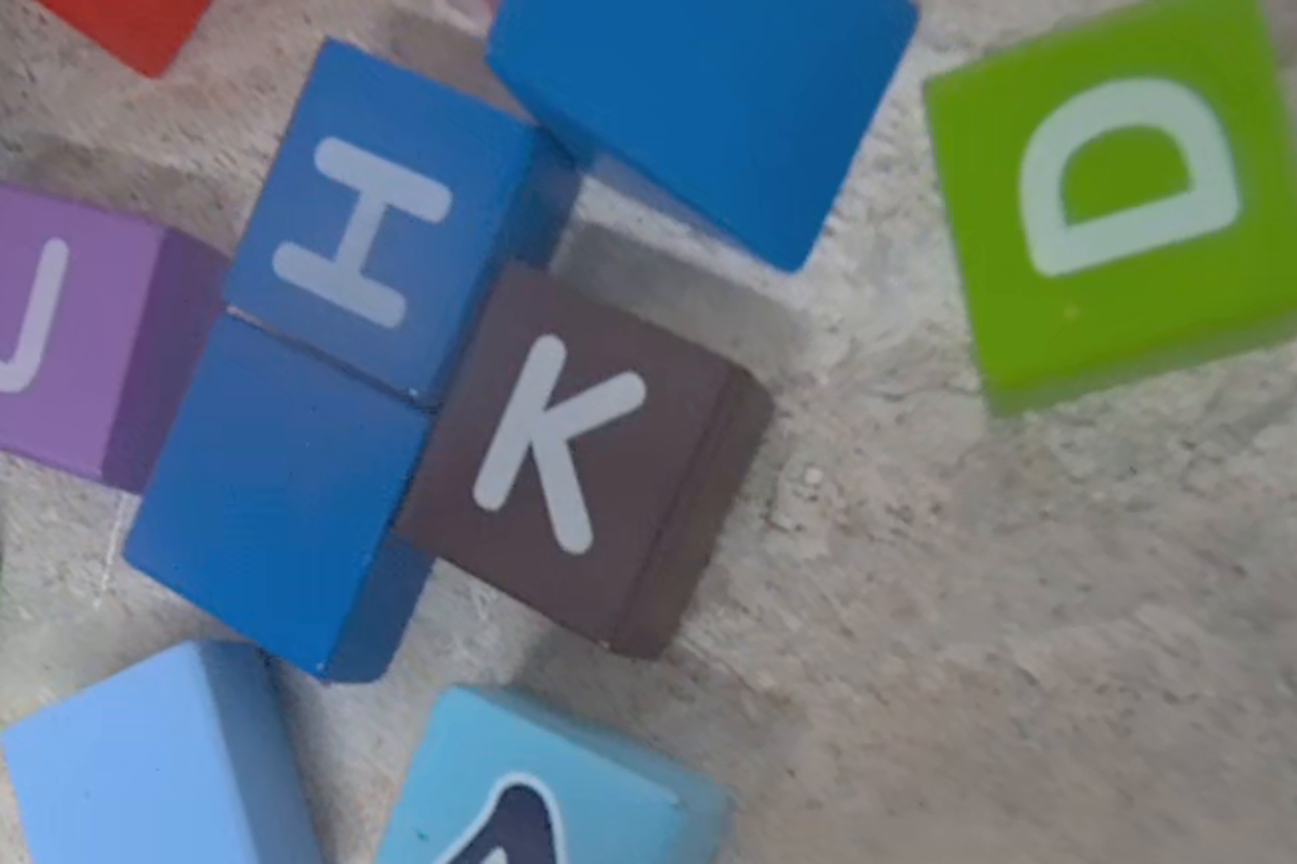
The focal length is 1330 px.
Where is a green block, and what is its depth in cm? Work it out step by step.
Pixel: (1111, 140)
Endpoints: (1075, 26), (1169, 368)
Apparent size = sqrt((1169 - 1075)**2 + (368 - 26)**2) = 355 px
Physical size ~ 3.2 cm
Depth = focal length * physical size / apparent size = 1330 * 3.2 / 355 = 12.0 cm
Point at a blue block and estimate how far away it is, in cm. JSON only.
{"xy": [700, 30], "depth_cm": 13.4}
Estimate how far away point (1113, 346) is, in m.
0.126
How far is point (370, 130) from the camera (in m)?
0.149
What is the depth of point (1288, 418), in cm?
13.5
